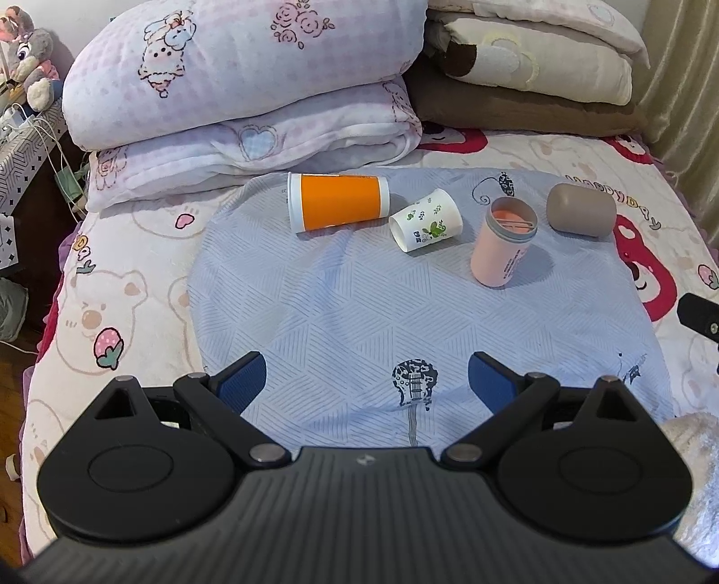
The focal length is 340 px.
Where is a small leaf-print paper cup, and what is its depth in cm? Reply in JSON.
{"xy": [425, 219], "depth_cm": 41.3}
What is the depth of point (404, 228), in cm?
41.2
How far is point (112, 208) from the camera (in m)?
0.535
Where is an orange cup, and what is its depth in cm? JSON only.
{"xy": [337, 201], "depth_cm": 43.3}
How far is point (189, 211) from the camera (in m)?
0.533
